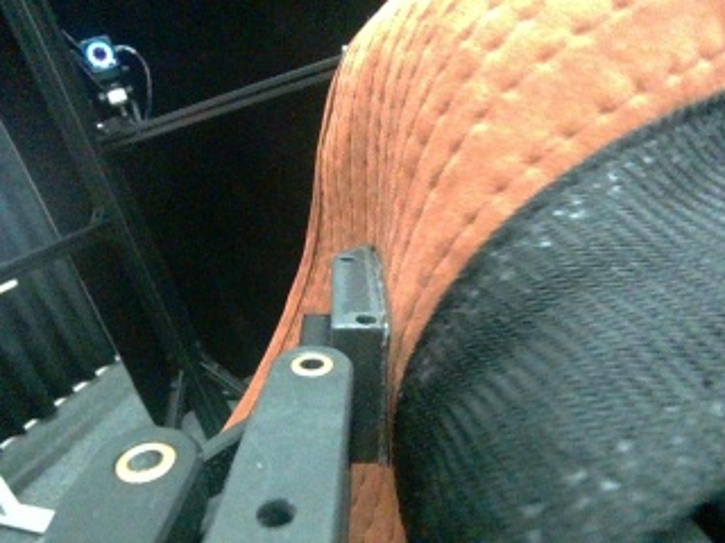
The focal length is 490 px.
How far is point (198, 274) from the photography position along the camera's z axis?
146.5 centimetres

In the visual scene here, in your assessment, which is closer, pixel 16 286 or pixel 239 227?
pixel 239 227

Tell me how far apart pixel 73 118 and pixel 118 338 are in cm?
59.0

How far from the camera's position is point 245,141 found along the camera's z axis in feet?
4.07

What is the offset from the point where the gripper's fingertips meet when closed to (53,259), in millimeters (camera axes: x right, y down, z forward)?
(-765, -38, 1052)

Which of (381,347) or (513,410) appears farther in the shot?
(381,347)

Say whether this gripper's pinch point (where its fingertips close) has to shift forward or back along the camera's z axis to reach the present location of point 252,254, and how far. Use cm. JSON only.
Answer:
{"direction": "forward", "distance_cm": 128.3}

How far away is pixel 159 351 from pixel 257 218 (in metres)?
0.51

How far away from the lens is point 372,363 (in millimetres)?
90

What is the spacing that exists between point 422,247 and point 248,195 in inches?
50.59

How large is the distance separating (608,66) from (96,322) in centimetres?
256.0

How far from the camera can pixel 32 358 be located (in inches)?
78.92

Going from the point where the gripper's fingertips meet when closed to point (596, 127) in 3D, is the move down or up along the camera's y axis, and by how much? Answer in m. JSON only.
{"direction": "up", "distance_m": 0.028}

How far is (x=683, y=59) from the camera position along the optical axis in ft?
0.23

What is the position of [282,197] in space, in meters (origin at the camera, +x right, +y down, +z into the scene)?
(-0.214, -0.195, 1.294)

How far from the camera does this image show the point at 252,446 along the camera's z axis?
0.206 feet

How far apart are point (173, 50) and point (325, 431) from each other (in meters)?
1.33

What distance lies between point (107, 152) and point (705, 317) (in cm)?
138.7

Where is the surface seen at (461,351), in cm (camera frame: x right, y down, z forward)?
(1.4, 1.2, 7.2)

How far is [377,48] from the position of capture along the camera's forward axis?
12.6cm

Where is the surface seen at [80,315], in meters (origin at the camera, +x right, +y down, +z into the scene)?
(-1.302, 0.204, 2.196)

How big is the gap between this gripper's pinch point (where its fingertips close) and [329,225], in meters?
0.06

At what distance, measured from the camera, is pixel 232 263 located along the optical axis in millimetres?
1424

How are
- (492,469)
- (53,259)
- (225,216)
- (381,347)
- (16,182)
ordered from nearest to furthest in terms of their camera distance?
(492,469) → (381,347) → (53,259) → (225,216) → (16,182)

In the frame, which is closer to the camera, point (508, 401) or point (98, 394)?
point (508, 401)

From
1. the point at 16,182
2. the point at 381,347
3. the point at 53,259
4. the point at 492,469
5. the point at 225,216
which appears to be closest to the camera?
the point at 492,469

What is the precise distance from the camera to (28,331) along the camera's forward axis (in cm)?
199.6
